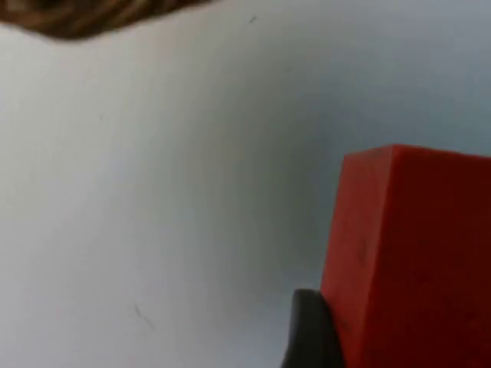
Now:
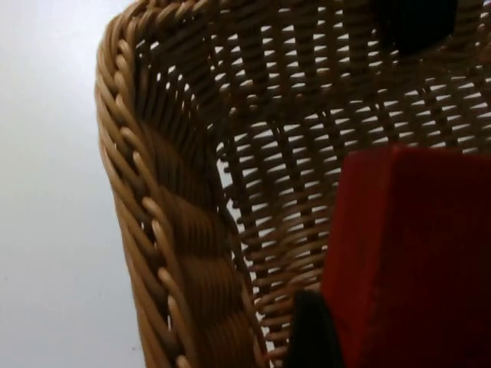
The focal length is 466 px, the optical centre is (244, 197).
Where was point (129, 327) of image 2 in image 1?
out of view
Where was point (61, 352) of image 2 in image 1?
out of view
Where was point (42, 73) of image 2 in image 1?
out of view
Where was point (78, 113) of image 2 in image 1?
out of view
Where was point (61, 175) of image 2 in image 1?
out of view
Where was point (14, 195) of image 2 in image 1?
out of view
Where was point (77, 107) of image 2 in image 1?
out of view
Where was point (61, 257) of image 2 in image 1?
out of view
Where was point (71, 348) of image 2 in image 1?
out of view
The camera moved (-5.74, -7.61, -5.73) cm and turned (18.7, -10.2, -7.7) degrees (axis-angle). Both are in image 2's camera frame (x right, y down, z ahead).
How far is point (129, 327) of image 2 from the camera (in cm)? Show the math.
Same point in image 1: out of view, so can't triangulate
Depth by eye: about 30.6 cm
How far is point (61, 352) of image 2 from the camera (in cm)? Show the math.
Same point in image 1: out of view, so can't triangulate
Depth by eye: about 29.9 cm
